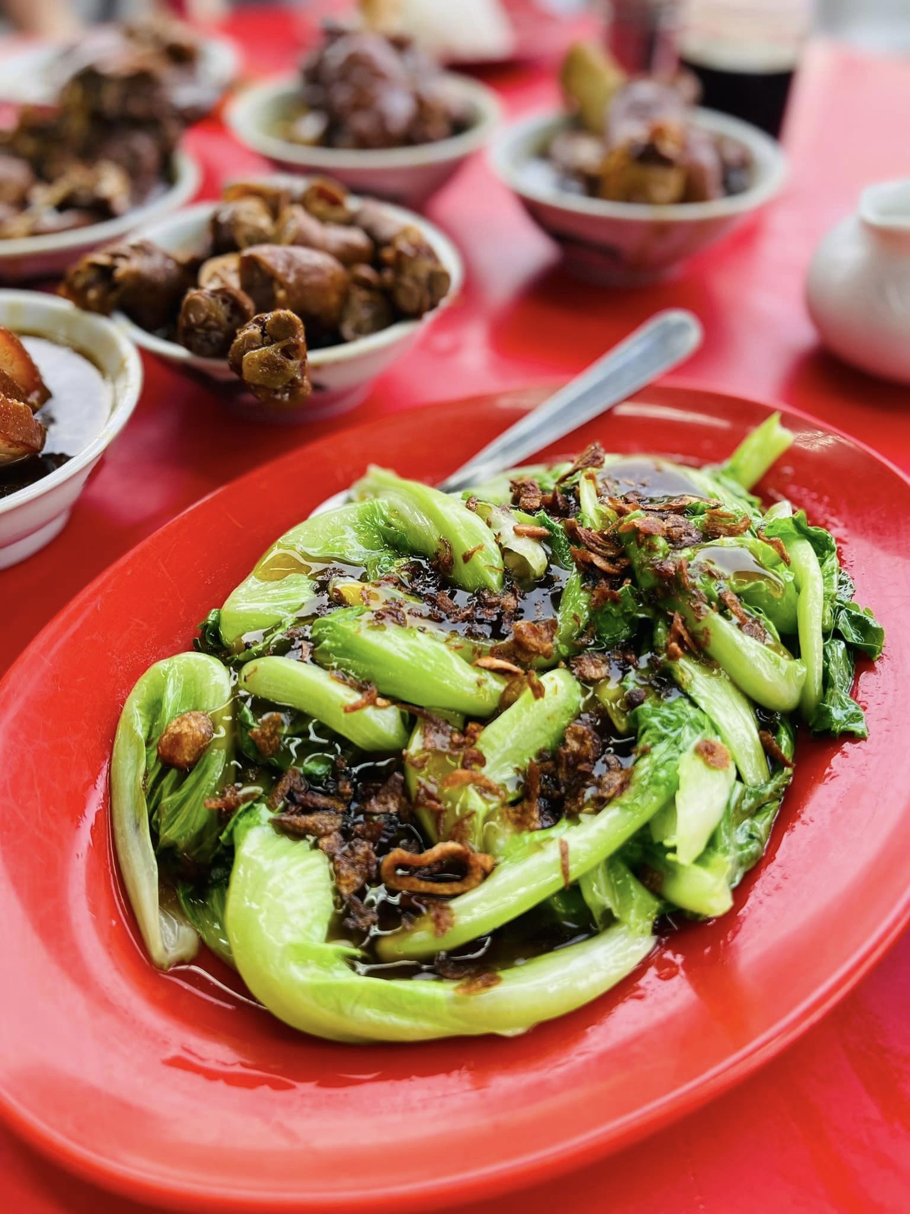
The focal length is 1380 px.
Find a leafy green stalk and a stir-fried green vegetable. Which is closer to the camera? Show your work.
Leafy green stalk: at (387, 1005), depth ≈ 29.2 cm
Stir-fried green vegetable: at (482, 737), depth ≈ 32.2 cm
Compare the depths: 29.2 < 32.2
Closer to the camera: leafy green stalk
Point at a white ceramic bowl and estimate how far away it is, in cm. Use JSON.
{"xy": [326, 362], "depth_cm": 42.7}
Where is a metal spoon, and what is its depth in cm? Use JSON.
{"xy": [582, 396], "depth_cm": 42.4}
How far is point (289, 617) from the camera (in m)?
0.349
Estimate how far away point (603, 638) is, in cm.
34.3
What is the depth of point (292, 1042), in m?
0.297
